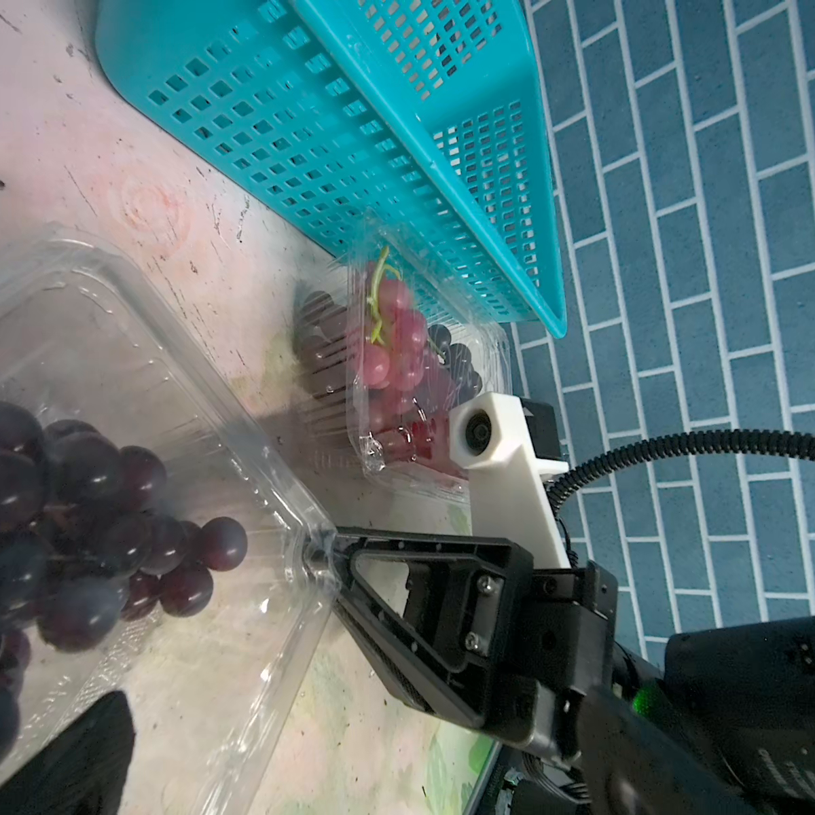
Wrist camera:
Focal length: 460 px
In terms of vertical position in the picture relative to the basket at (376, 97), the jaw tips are further down.
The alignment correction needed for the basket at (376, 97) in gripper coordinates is 7 millimetres right and 113 millimetres up.
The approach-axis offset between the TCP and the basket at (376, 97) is 121 millimetres.
